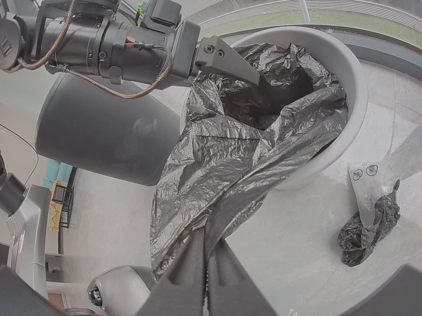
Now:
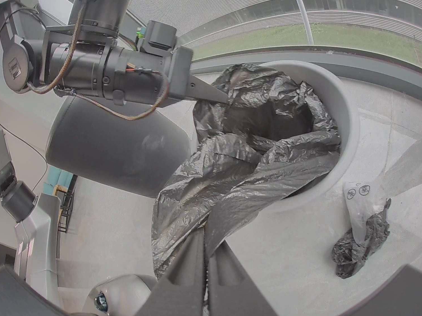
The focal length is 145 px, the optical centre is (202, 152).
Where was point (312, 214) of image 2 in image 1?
[316, 198]
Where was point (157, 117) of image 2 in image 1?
[150, 100]
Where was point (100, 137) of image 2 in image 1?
[89, 122]
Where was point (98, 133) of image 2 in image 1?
[86, 118]
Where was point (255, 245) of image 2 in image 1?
[256, 231]
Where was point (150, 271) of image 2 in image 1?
[148, 263]
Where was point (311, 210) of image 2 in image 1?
[315, 192]
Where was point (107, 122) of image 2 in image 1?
[95, 106]
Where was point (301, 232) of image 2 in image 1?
[305, 216]
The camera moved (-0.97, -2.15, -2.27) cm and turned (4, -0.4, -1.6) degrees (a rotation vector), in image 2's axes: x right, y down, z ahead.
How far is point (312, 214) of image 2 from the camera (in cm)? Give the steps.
Same point in image 1: (316, 198)
Lens distortion: too large to triangulate
Depth by eye: about 27.1 cm
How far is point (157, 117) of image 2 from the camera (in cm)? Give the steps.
Same point in image 1: (150, 100)
Lens distortion: too large to triangulate
Depth by eye: about 44.1 cm
